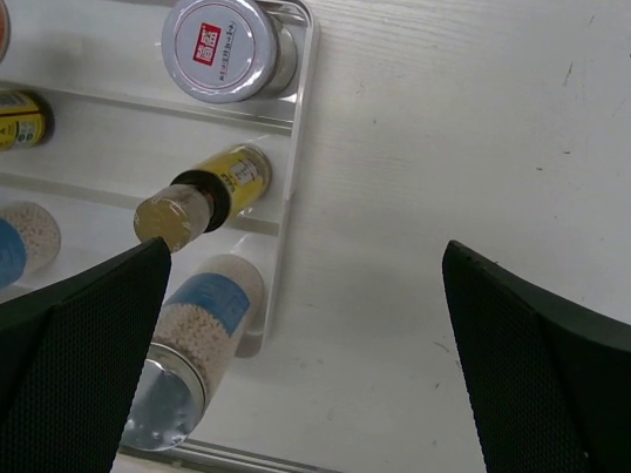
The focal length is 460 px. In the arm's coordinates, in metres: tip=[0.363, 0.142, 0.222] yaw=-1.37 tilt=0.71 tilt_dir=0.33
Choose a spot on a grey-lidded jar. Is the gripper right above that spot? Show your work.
Grey-lidded jar: at (228, 51)
Going straight down, the gripper lands at: (347, 170)
Gap right in the image: about -0.059 m
Gap up in the image: about 0.076 m
Image right, in the arm's axes = (cos(yaw), sin(yaw)) = (cos(-1.37), sin(-1.37)) = (0.199, -0.980)
Image up, in the arm's axes = (-sin(yaw), cos(yaw)) = (0.980, 0.199)
Move = gap right * image right + gap up * image up = -0.059 * (0.199, -0.980) + 0.076 * (0.980, 0.199) = (0.063, 0.073) m
Goal = tip + move = (0.363, 0.142) + (0.063, 0.073) = (0.426, 0.215) m
Distance to move = sqrt(0.063^2 + 0.073^2) = 0.096 m
Lined up (within 0.02 m)? 0.096 >= 0.02, so no
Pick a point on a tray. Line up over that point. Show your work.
Tray: at (85, 24)
Going straight down, the gripper lands at: (347, 170)
Gap right in the image: about -0.200 m
Gap up in the image: about 0.109 m
Image right, in the arm's axes = (cos(yaw), sin(yaw)) = (cos(-1.37), sin(-1.37)) = (0.199, -0.980)
Image up, in the arm's axes = (-sin(yaw), cos(yaw)) = (0.980, 0.199)
Move = gap right * image right + gap up * image up = -0.200 * (0.199, -0.980) + 0.109 * (0.980, 0.199) = (0.067, 0.218) m
Goal = tip + move = (0.363, 0.142) + (0.067, 0.218) = (0.430, 0.360) m
Distance to move = sqrt(0.067^2 + 0.218^2) = 0.228 m
Lined up already (within 0.02 m)? 0.228 >= 0.02, so no
